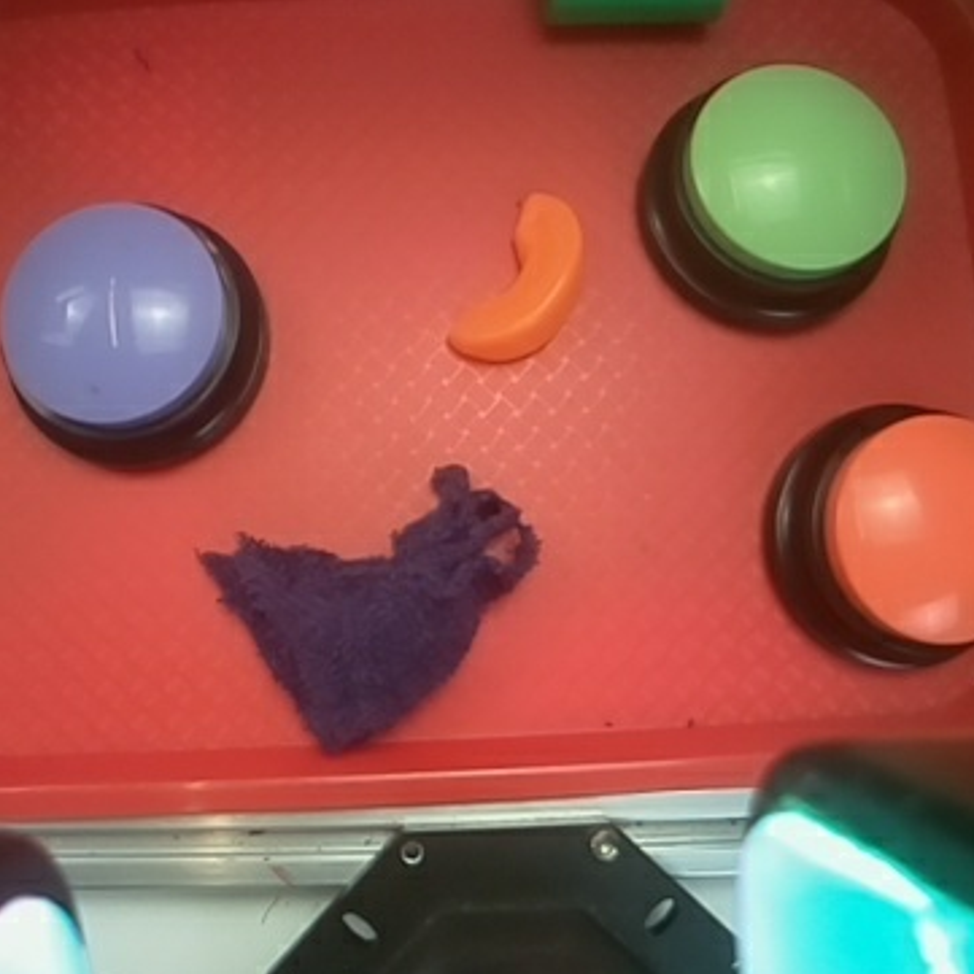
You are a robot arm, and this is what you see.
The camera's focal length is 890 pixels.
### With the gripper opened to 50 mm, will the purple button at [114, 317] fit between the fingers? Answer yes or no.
No

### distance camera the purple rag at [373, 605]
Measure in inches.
11.0 in

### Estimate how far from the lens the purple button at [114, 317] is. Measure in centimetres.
26.8 cm

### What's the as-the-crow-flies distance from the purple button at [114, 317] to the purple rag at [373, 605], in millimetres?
118 mm

